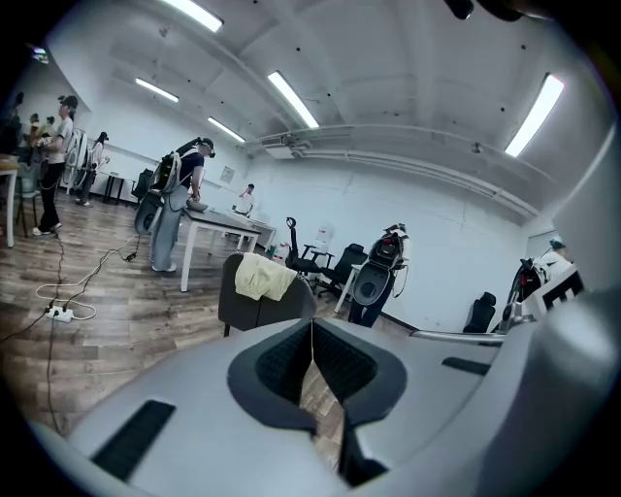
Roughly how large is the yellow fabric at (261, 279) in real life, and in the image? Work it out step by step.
Real span ≈ 16.1 cm
Opposite edges: (238, 270), (285, 290)
Apparent span = sqrt((285 - 238)^2 + (290 - 270)^2) = 51 px
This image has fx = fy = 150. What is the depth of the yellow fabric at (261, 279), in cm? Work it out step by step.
Depth = focal length * real span / apparent span = 150 * 16.1 / 51 = 47.4 cm
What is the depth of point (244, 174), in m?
4.911
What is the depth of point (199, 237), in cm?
278.2
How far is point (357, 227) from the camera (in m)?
2.821
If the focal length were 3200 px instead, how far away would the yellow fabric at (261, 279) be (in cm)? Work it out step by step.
Depth = focal length * real span / apparent span = 3200 * 16.1 / 51 = 1010.2 cm
